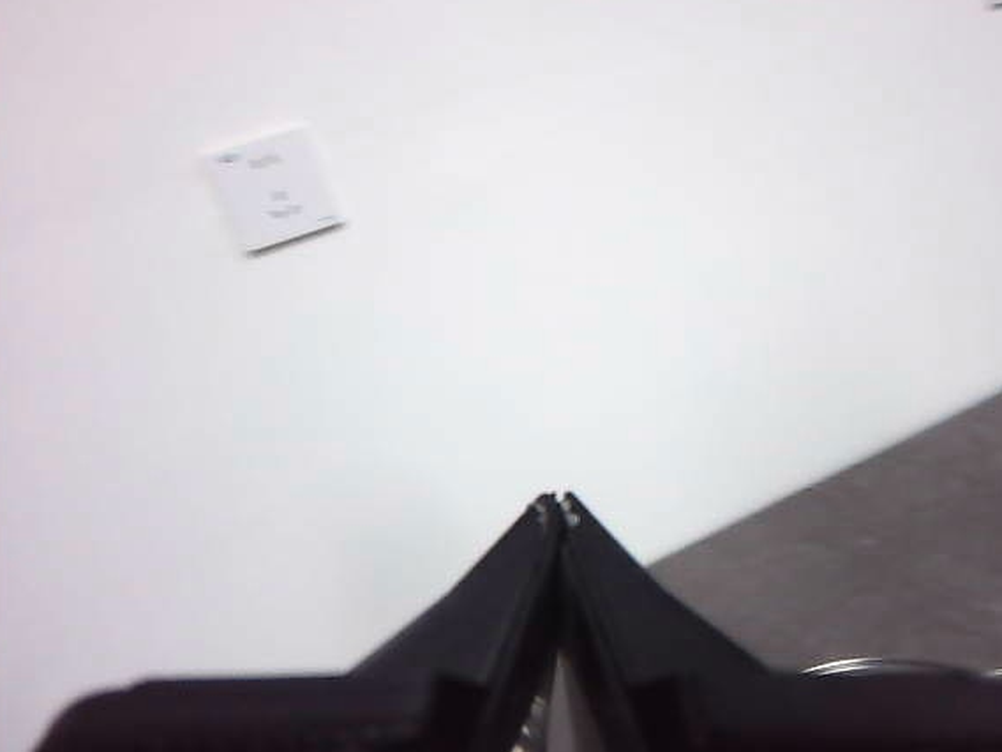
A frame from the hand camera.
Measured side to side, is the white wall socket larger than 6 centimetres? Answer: Yep.
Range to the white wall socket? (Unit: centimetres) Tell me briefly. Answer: Depth: 68.5 centimetres.
